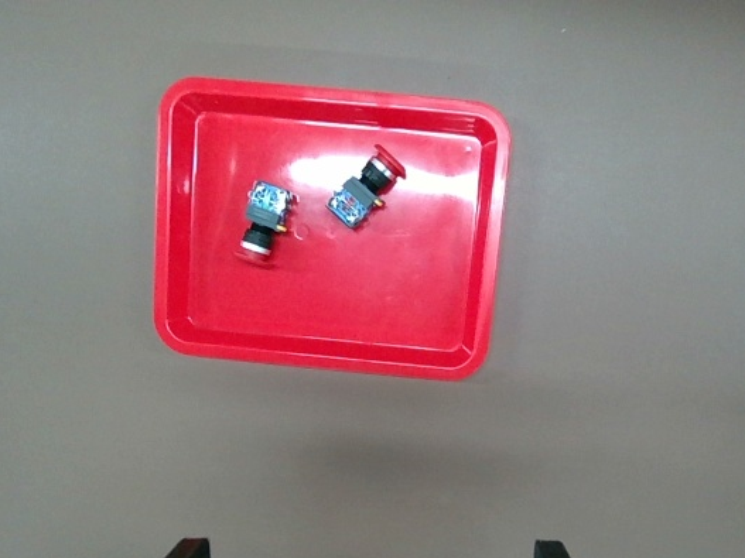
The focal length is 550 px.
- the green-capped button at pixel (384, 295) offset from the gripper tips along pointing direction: Not in frame.
